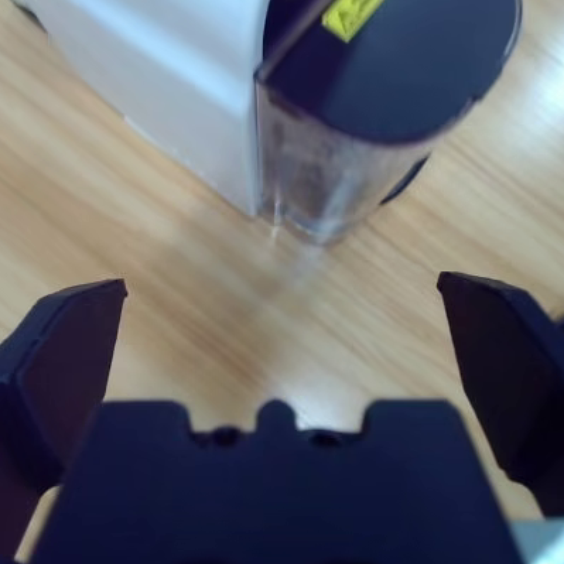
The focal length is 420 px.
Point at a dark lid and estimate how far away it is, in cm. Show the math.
Location: (427, 55)
Opposite edges: (375, 11), (456, 116)
Apparent size = √((456 − 375)² + (116 − 11)²) = 133 px
True size ≈ 5.0 cm
Distance from the camera = focal length × true size ÷ apparent size = 420 × 5.0 ÷ 133 = 15.8 cm
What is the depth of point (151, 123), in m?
0.283
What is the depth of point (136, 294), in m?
0.310
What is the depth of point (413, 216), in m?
0.322
